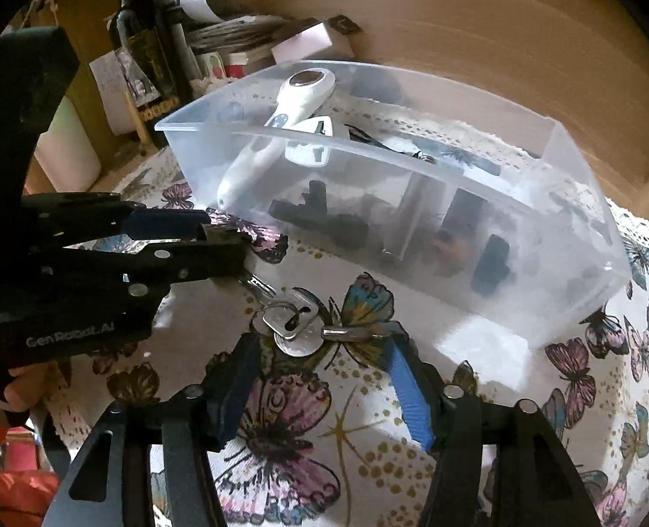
### distance from camera to the keys @ [294, 330]? Answer in mm. Digits only.
128

### Tell me how far into the scene the spot at pixel [230, 235] sits, measured from the camera. Answer in mm. Digits only.
141

### Estimate the real-world distance between the spot at pixel [524, 118] and the keys @ [294, 330]. Answer in mm. Digits only.
233

### farther from camera: the spot at pixel [524, 118] or the spot at pixel [362, 220]?
spot at pixel [524, 118]

### Estimate depth: the spot at pixel [293, 385]. Answer in mm. Digits only.
112

### How much extra distance from the camera does the spot at pixel [442, 161] have compared with the spot at pixel [274, 502]? Answer in mm. Digits only.
129

### Does the spot at pixel [483, 187] fall at a range of less than 33 mm from the camera? True or false?
false

